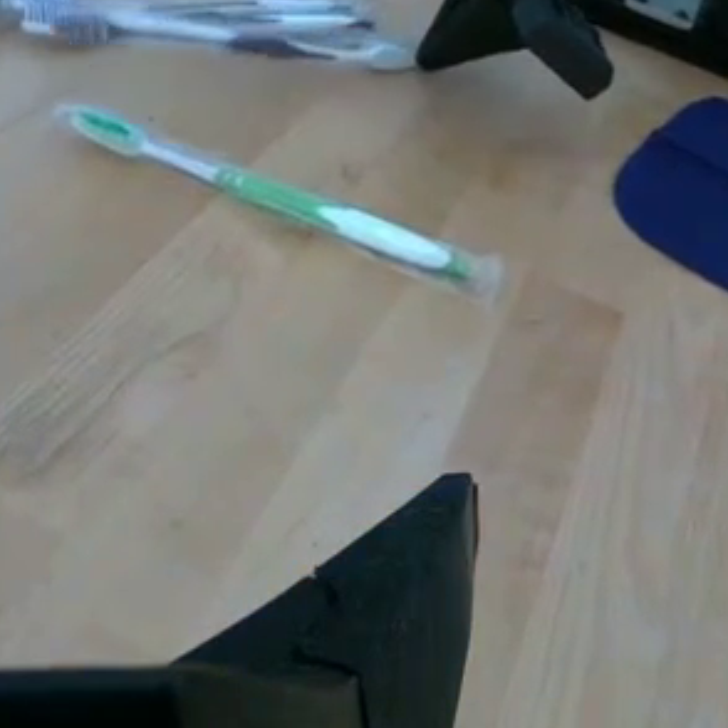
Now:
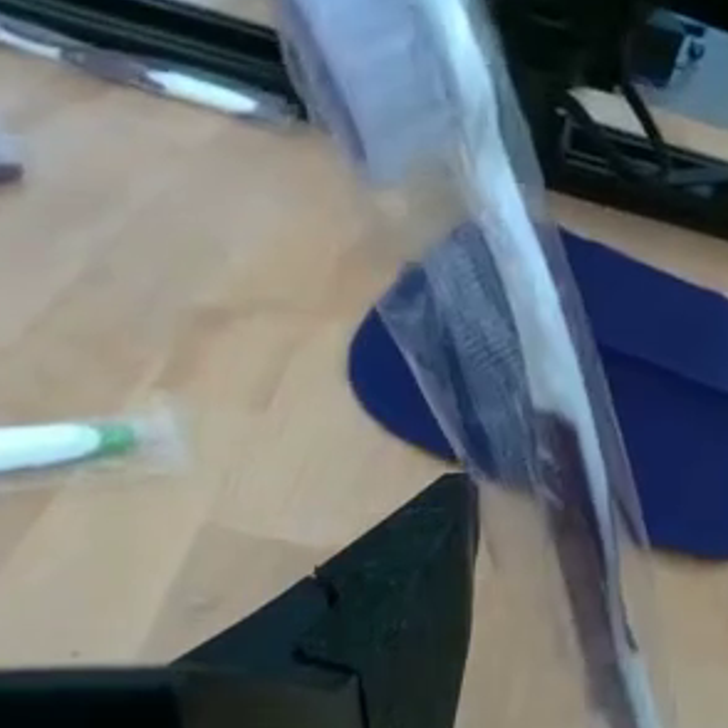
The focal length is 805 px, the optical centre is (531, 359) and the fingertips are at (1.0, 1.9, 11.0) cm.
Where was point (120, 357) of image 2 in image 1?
[459, 166]
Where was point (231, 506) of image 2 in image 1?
[543, 265]
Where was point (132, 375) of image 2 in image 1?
[468, 177]
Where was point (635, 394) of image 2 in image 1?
out of view
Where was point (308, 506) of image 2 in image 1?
[589, 276]
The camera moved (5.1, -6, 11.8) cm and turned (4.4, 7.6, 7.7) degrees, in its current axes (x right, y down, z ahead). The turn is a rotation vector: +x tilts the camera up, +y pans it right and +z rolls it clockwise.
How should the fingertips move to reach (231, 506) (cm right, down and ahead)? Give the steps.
Same point in image 1: (543, 265)
Lens distortion: small
Corrected for the turn = (543, 265) rotated by (-4.4, -7.6, -7.7) degrees = (428, 333)
Disparity in x = 428 - 231 = 197 px
Pixels from centre = 428 - 531 = -103 px
Depth = (focal length * move right - pixels from centre * move ahead) / disparity = (805 * 5.1 - (-103) * 11.8) / 197 = (4105.5 - (-1215.4)) / 197 = 5320.9 / 197 = 27.0 cm
Right of the camera = (x - centre x) * depth / focal length = (231 - 531) * 27.0 / 805 = -10.1 cm
Down from the camera = (y - centre y) * depth / focal length = (506 - 359) * 27.0 / 805 = 4.9 cm
From the fingertips = (right, down, depth) - fingertips = (-10.1, 4.9, 27.0) - (1.0, 1.9, 11.0) = (-11.1, 3.0, 16.0) cm
If I closed now, would that point be between the fingertips? no
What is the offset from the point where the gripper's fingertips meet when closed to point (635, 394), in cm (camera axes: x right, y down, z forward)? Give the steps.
Same point in image 1: out of view, so can't triangulate
Depth by eye ≈ 35.4 cm
Right of the camera = (x - centre x) * depth / focal length = (635 - 531) * 35.4 / 805 = 4.6 cm
Down from the camera = (y - centre y) * depth / focal length = (394 - 359) * 35.4 / 805 = 1.5 cm
From the fingertips = (right, down, depth) - fingertips = (4.6, 1.5, 35.4) - (1.0, 1.9, 11.0) = (3.6, -0.4, 24.4) cm
If I closed now, would that point be between the fingertips? no
